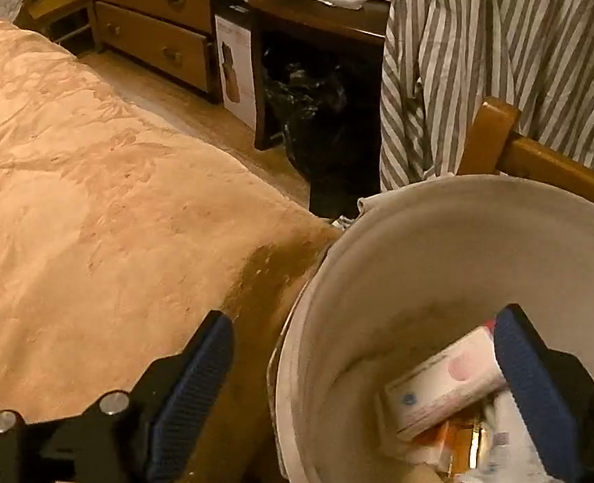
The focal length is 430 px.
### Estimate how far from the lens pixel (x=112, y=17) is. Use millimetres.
1362 millimetres.

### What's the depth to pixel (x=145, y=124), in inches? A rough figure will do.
13 inches.

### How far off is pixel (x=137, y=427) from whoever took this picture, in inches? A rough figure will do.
3 inches.

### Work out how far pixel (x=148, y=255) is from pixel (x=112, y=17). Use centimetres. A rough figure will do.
155 centimetres.

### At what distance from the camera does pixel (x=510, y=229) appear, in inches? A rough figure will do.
10 inches.

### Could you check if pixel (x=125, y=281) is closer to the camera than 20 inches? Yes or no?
Yes.

